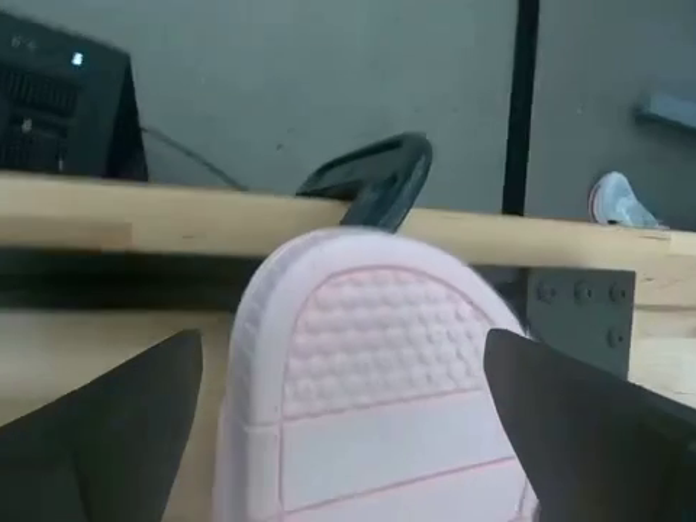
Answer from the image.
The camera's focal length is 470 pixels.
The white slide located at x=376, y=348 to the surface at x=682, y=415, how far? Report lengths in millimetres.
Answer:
Somewhere around 61 mm.
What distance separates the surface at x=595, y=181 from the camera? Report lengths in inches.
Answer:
About 53.7 in.
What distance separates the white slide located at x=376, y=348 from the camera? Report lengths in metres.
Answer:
0.115 m.
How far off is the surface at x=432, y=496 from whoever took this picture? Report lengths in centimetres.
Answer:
It's 12.7 cm away.
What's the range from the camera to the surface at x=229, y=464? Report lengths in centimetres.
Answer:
The depth is 10.6 cm.
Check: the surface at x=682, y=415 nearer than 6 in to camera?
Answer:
yes
